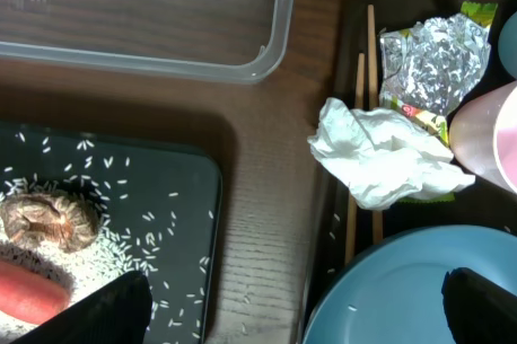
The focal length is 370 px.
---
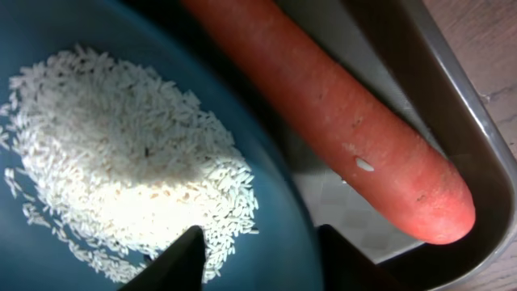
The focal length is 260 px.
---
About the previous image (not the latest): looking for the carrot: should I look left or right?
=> left
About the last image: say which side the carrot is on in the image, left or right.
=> right
